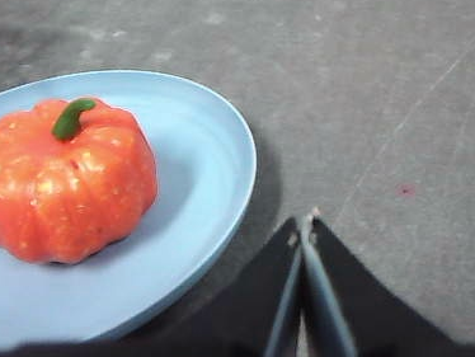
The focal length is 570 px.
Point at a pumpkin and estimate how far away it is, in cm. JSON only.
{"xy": [62, 179], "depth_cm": 23.7}
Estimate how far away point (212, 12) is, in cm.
47.7
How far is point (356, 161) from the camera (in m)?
0.317
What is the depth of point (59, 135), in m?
0.254
